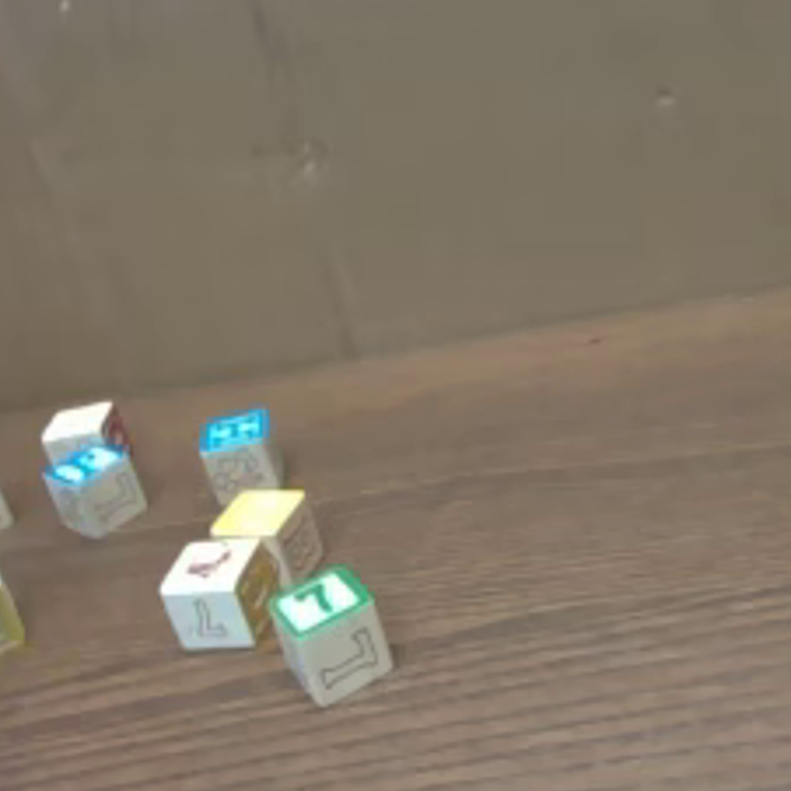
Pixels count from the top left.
- How about the teal-sided cube seen at <323, 614>, does it exceed 7 cm across?
- No.
- please estimate depth for the white football cube seen at <89, 481>
- 51.7 cm.
- How far away does the teal-sided cube seen at <323, 614> sit from the point where this was shot?
- 38.3 cm.
